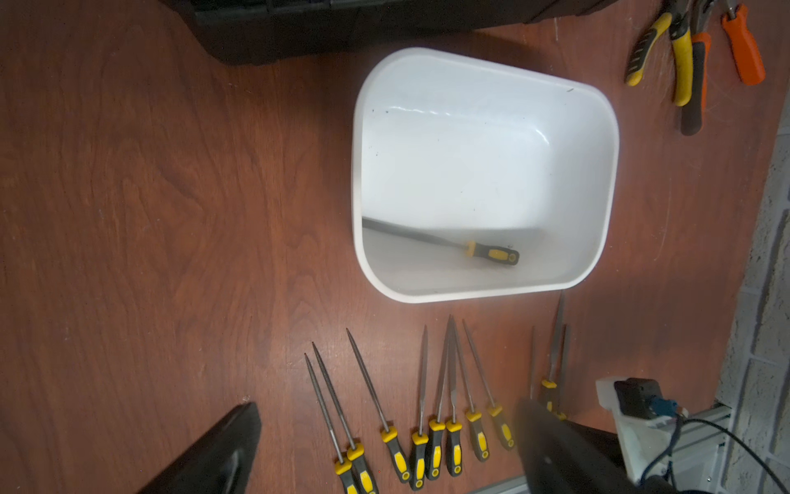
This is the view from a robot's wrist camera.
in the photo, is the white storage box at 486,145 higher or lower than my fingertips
In the photo, the white storage box at 486,145 appears higher than the fingertips.
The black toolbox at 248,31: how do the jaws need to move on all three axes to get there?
In the tool frame, the black toolbox at 248,31 is offset from the fingertips by 7.8 centimeters left, 12.1 centimeters up and 12.6 centimeters forward.
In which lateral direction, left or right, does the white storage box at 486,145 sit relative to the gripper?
Aligning the TCP with the white storage box at 486,145 requires a shift to the right.
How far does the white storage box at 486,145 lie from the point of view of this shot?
From where the picture was taken, the white storage box at 486,145 is about 27.9 centimeters away.
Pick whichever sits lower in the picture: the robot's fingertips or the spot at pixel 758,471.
The spot at pixel 758,471 is lower in the picture.
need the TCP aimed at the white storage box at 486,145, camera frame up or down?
In this camera frame, the fingers aim at the white storage box at 486,145 once they move up.
